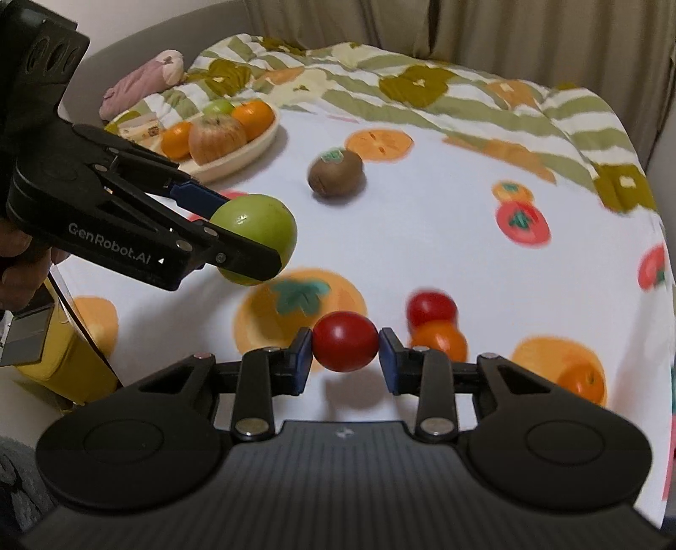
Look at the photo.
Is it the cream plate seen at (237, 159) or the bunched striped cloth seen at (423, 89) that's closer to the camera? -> the cream plate
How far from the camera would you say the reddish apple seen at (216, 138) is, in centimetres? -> 31cm
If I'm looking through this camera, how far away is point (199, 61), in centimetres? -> 114cm
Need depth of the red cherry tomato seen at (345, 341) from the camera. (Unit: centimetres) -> 13cm
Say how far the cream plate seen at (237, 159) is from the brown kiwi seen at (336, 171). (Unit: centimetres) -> 13cm
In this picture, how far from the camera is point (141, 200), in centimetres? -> 11cm
